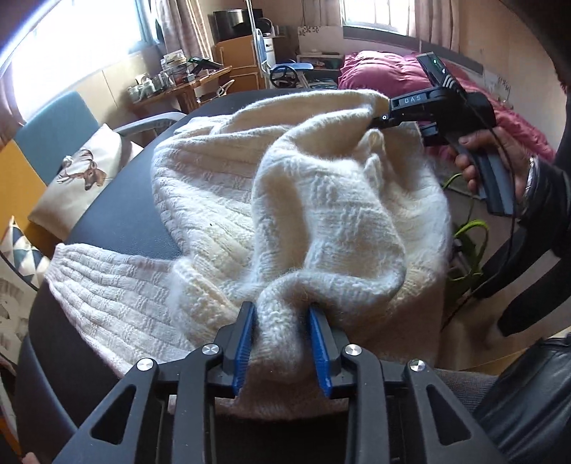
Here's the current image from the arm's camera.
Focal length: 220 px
Point (x=354, y=284) — depth? [cm]
=> 10.4 centimetres.
Point (x=392, y=236) — depth? [cm]
=> 10.9 centimetres.
Point (x=161, y=180) — depth? [cm]
=> 22.2 centimetres.
